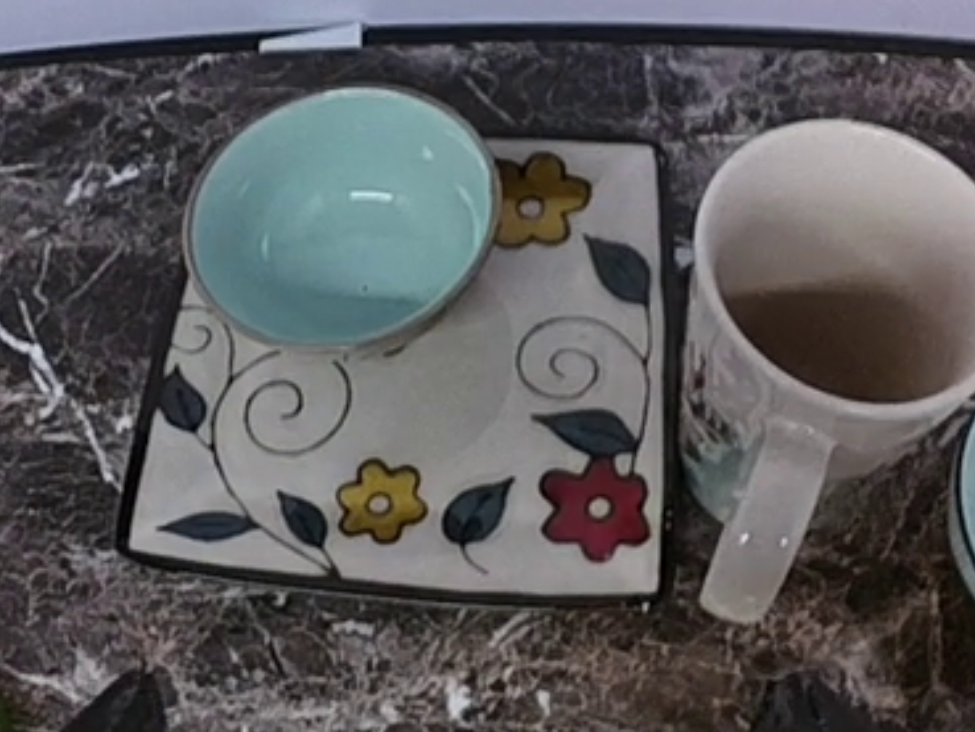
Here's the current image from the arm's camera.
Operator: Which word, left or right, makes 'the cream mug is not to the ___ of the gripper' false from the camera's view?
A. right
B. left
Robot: A
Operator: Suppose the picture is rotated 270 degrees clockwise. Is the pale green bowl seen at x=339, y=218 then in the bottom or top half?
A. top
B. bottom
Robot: B
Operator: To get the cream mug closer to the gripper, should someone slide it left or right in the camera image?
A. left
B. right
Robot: A
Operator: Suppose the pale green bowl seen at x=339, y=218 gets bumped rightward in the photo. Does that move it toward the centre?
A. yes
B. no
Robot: A
